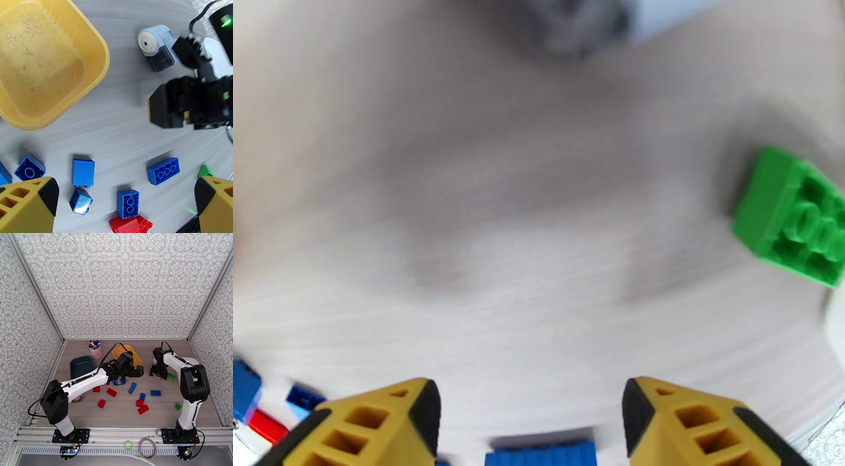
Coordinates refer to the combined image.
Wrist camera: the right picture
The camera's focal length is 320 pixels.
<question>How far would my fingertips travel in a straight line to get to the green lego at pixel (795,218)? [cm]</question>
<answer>9.4 cm</answer>
